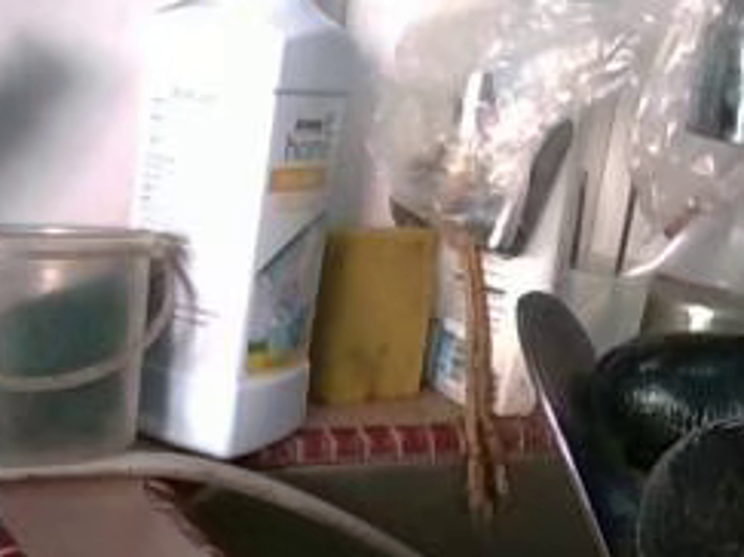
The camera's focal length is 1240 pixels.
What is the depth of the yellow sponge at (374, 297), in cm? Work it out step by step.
True size ≈ 8.9 cm
Edge pixels: (367, 399), (379, 231)
Size in pixels = √((379 − 367)² + (399 − 231)²) = 168 px
Distance from the camera = focal length × true size ÷ size in pixels = 1240 × 8.9 ÷ 168 = 65.7 cm
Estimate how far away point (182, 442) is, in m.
0.545
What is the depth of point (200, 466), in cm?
52.3
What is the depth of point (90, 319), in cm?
48.1
